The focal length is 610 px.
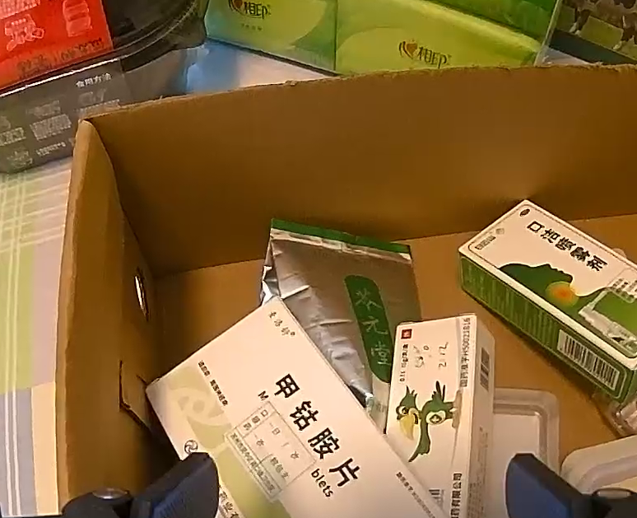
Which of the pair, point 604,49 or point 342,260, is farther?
point 604,49

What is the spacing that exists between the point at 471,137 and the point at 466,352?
103 mm

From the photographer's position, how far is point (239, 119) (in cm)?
25.2

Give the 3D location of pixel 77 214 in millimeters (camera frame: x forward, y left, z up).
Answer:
(209, 87, 17)

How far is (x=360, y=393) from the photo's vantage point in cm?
25.5

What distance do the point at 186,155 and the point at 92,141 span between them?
0.045 metres

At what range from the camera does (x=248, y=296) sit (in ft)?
1.102

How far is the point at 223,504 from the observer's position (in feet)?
0.704

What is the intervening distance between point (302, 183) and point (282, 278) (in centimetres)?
4.7

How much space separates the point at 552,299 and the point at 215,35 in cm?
32.0

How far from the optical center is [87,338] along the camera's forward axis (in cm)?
19.8

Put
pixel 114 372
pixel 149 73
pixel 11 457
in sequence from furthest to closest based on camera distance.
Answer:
pixel 149 73
pixel 11 457
pixel 114 372

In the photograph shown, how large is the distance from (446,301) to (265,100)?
0.155 m

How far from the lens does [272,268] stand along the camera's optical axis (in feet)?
0.992

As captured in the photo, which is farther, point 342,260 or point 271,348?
point 342,260

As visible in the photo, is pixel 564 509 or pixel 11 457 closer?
pixel 564 509

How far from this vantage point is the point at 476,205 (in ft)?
1.099

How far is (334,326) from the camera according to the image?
277 millimetres

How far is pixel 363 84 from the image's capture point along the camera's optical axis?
9.72 inches

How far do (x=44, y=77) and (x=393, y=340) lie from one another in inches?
9.53

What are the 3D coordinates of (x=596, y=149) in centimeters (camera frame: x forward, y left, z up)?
(30.0, -14.6, 6.1)

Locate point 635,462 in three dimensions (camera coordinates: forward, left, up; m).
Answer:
(0.228, -0.136, -0.086)

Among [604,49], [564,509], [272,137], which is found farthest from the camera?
[604,49]
